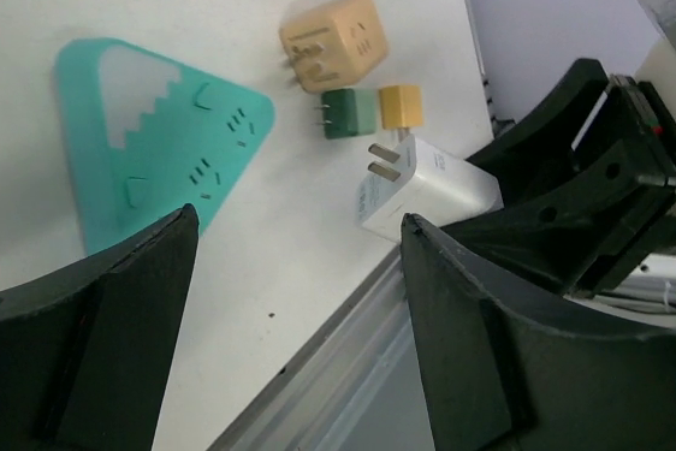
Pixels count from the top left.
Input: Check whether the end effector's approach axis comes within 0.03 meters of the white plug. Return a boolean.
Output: false
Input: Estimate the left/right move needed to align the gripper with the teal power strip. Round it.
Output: Estimate: 0.07 meters to the left.
